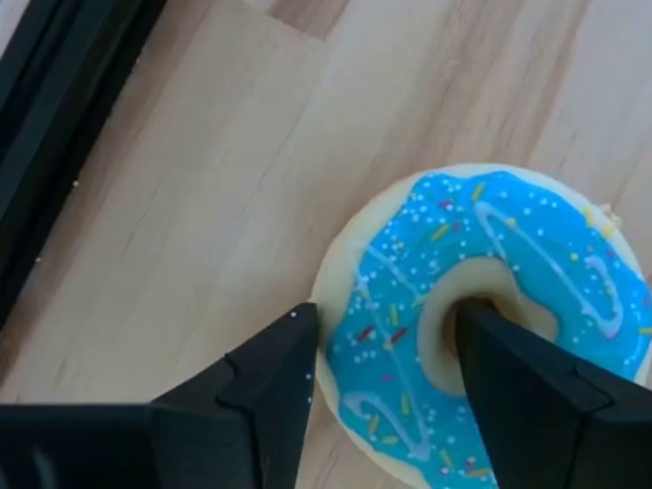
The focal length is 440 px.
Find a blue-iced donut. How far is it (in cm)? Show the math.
Location: (546, 276)
Edges: (335, 415), (610, 215)
Size in the image = √((610 − 335)² + (415 − 215)²) = 340 px
Real size ≈ 7.6 cm
Distance from the camera = focal length × real size / size in the image = 440 × 7.6 / 340 = 9.8 cm
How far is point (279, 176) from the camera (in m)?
0.125
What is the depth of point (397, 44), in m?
0.124
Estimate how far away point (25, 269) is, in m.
0.124
